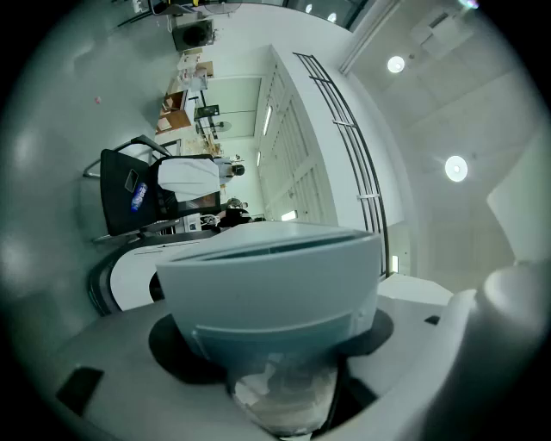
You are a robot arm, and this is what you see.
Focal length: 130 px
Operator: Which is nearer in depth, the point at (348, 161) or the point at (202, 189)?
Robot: The point at (202, 189) is the nearer one.
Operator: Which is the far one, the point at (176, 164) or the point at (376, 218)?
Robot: I'd go with the point at (376, 218).
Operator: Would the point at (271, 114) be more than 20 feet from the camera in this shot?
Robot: No
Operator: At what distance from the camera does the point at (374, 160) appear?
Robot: Roughly 7.3 feet.
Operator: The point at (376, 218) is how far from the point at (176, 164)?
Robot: The distance is about 10.4 feet.
